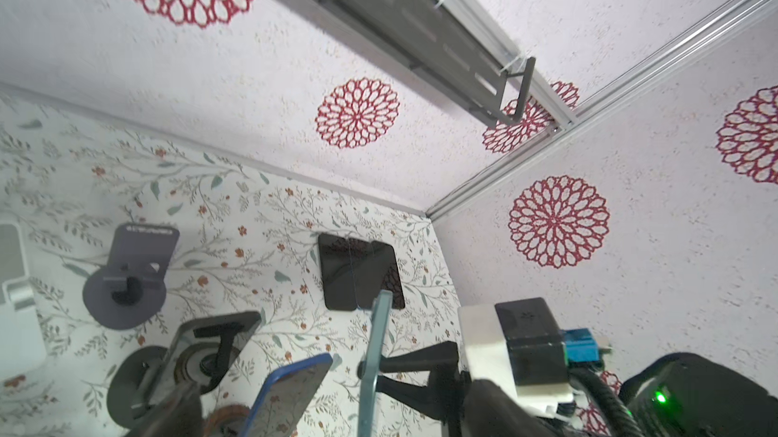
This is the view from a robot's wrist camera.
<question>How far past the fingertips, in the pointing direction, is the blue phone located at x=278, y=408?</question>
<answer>0.120 metres.</answer>
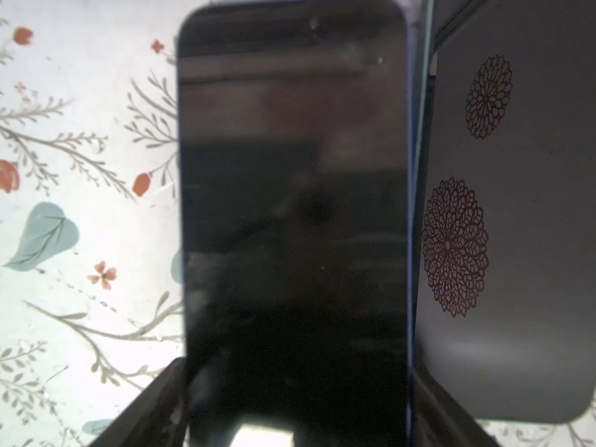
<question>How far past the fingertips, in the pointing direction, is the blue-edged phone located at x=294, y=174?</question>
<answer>0.018 metres.</answer>
